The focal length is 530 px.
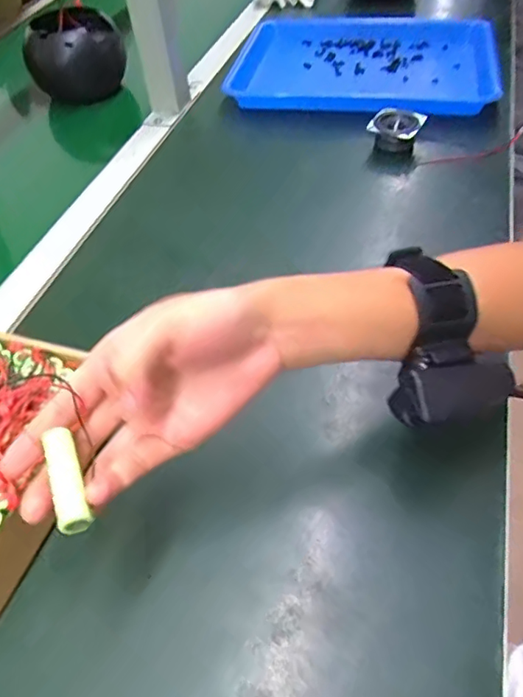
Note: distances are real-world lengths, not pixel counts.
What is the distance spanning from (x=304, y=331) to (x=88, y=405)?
0.117 meters

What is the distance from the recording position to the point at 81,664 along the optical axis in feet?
0.988

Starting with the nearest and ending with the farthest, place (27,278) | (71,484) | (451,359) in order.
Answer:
1. (71,484)
2. (451,359)
3. (27,278)

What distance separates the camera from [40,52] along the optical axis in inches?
26.99

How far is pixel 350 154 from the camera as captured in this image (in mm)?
617

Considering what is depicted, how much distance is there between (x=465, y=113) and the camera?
638 millimetres

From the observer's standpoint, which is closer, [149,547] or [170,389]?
[170,389]

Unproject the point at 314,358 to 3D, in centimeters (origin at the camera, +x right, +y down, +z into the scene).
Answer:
(2.9, 0.5, 29.0)

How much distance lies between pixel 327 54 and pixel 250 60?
113 mm

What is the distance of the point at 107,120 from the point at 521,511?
39.75 inches

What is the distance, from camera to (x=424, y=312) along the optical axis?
0.973 feet

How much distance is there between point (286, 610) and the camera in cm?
30.0

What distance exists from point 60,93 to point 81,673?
2.286 ft

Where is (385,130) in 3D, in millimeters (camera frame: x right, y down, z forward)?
(136, -239, 585)

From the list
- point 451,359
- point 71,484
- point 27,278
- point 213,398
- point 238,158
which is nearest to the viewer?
point 71,484

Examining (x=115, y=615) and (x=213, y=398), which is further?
(x=115, y=615)

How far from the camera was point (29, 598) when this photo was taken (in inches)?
12.26

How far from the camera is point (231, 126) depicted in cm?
70.4

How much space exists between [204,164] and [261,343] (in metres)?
0.539

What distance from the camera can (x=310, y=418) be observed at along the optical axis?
1.201ft

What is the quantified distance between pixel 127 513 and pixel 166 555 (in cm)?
3.6

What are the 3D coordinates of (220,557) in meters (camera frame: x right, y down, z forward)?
(-0.026, 0.130, 0.334)

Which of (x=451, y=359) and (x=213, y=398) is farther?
(x=451, y=359)
